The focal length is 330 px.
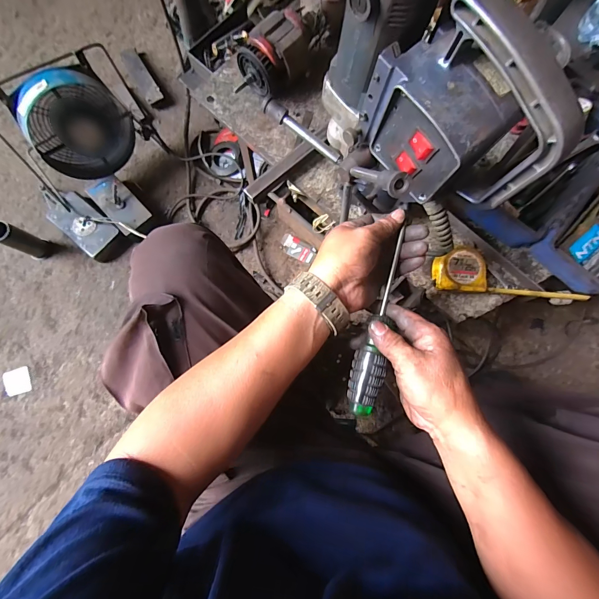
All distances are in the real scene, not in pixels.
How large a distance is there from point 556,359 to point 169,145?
1140mm

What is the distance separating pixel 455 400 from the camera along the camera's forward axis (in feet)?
0.95

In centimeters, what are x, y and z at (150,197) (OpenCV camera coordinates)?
(-37.6, -25.7, 82.8)

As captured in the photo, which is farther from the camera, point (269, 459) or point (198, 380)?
point (269, 459)

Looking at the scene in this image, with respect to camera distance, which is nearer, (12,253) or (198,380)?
(198,380)

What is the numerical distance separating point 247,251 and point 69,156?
0.44m

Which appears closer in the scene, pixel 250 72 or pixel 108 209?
pixel 250 72

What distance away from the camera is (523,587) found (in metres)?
0.28

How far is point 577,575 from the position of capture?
0.26 m

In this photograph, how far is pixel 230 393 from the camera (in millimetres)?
290

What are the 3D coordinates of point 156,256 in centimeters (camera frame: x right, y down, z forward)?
(-15.5, -4.6, 35.8)

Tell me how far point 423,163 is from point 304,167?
0.26 metres

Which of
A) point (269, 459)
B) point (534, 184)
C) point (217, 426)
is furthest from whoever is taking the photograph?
point (534, 184)

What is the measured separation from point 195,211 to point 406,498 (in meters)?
0.76

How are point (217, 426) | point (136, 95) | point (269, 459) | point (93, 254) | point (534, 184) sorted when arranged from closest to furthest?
point (217, 426) < point (269, 459) < point (534, 184) < point (93, 254) < point (136, 95)

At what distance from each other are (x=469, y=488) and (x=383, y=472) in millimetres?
123

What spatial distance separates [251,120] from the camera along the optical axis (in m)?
0.57

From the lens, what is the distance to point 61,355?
0.77 meters

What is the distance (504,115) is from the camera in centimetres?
30.0

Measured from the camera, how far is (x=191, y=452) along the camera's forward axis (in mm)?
276

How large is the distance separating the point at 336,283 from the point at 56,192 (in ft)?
2.63

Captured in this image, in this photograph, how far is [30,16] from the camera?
908 mm

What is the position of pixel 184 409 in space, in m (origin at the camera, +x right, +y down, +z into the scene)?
(-0.099, 0.095, 0.283)
